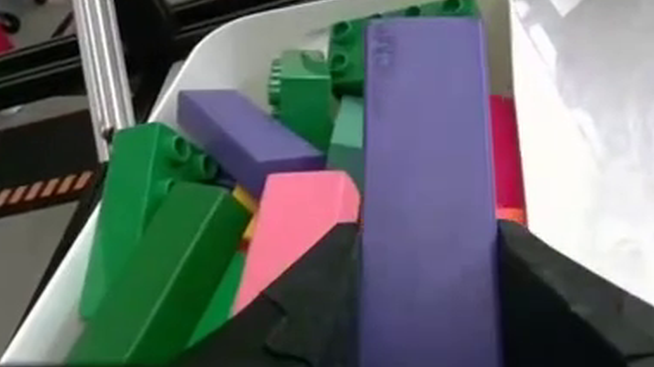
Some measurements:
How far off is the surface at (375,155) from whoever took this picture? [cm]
Roughly 10.6 cm
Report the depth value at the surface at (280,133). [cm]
Roughly 19.7 cm
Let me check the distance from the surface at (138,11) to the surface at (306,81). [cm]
Roughly 25.1 cm
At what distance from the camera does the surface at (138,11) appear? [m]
Roughly 0.413 m
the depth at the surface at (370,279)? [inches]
Roughly 3.8 in
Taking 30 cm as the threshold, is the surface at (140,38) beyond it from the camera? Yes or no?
Yes
